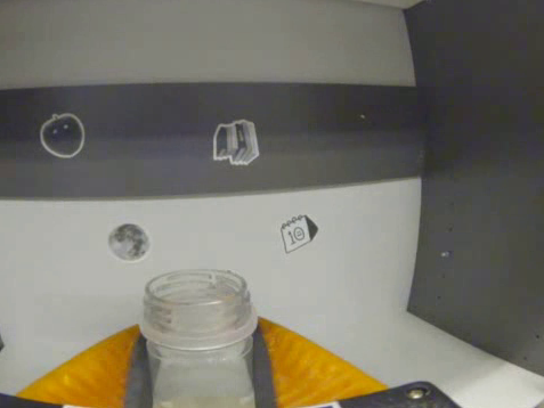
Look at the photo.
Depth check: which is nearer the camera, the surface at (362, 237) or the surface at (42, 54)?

The surface at (42, 54)

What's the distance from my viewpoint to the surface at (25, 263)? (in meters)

About 0.297 meters

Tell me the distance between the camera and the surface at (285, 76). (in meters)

About 0.346 meters

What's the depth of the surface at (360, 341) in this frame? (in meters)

About 0.415 meters

